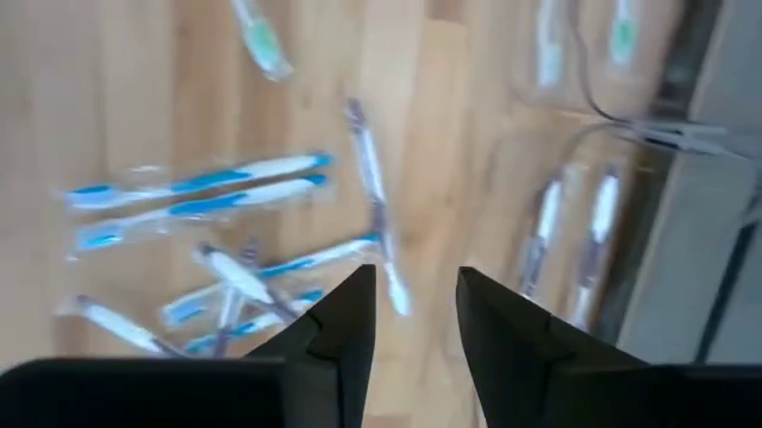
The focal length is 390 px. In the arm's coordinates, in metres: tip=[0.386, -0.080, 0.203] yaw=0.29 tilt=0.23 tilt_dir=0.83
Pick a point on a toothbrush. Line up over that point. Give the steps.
Toothbrush: pixel (101, 196)
Spot straight below the gripper: (341, 177)
Offset right in the image ≈ -0.175 m
Offset up in the image ≈ -0.009 m
Image right, in the arm's axes = (cos(yaw), sin(yaw)) = (cos(0.29), sin(0.29)) = (0.958, 0.286)
Image up, in the arm's axes = (-sin(yaw), cos(yaw)) = (-0.286, 0.958)
Move = offset right * image right + offset up * image up = -0.175 * (0.958, 0.286) + (-0.009) * (-0.286, 0.958) = (-0.165, -0.059) m
New position = tip + move = (0.386, -0.080) + (-0.165, -0.059) = (0.221, -0.139) m
Distance to move = sqrt((-0.165)^2 + (-0.059)^2) = 0.175 m
Lined up already (within 0.02 m)? 0.175 >= 0.02, so no
